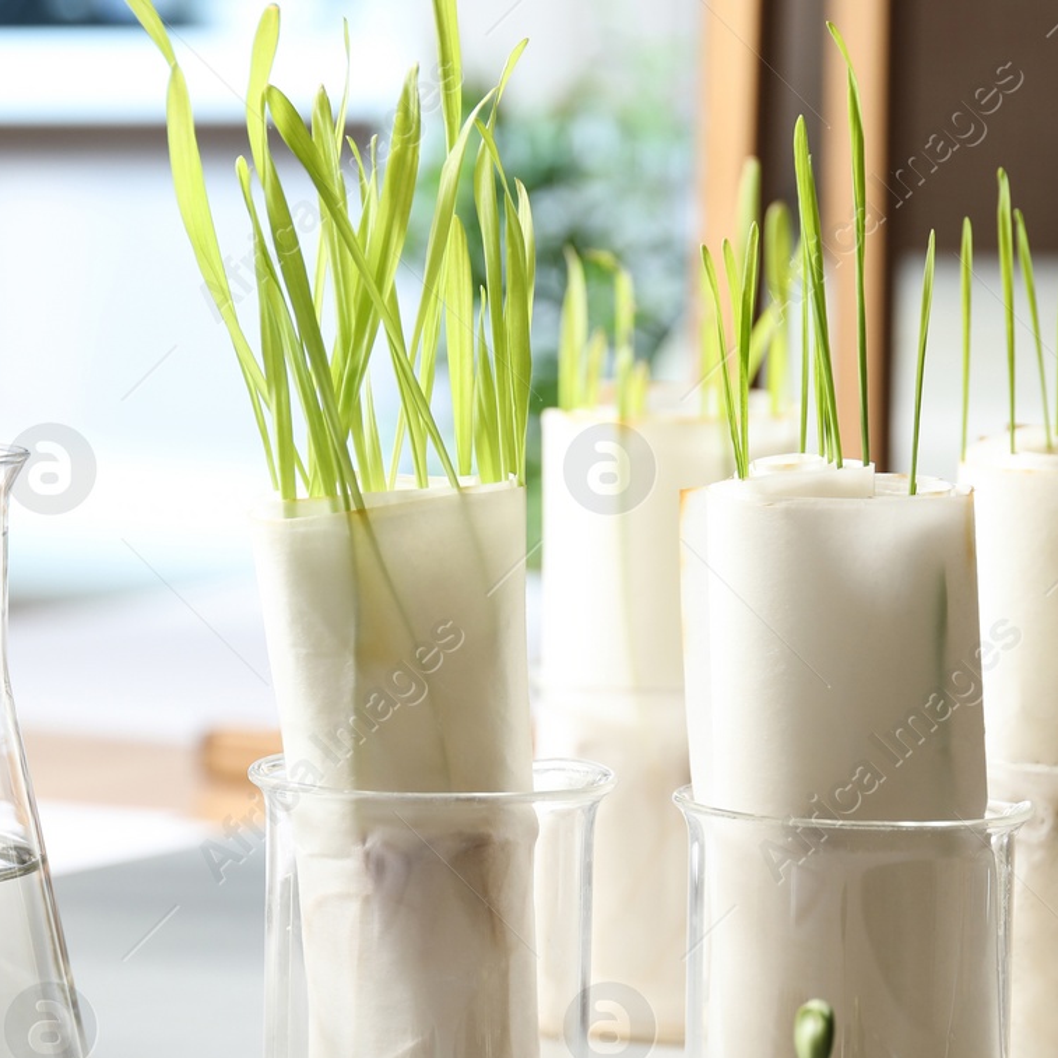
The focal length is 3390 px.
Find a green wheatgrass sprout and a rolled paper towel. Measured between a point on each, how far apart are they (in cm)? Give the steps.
Green wheatgrass sprout: at (856, 234), depth: about 61.7 cm
Rolled paper towel: at (397, 882), depth: about 63.9 cm
Gap across the image: about 14.5 cm
Depth gap = 63.9 - 61.7 = 2.2 cm
Total distance = sqrt(gap across the image^2 + depth gap^2) = sqrt(14.5^2 + 2.2^2) = 14.7 cm
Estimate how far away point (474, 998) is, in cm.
64.3
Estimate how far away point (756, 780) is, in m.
0.642
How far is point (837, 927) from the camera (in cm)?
63.5
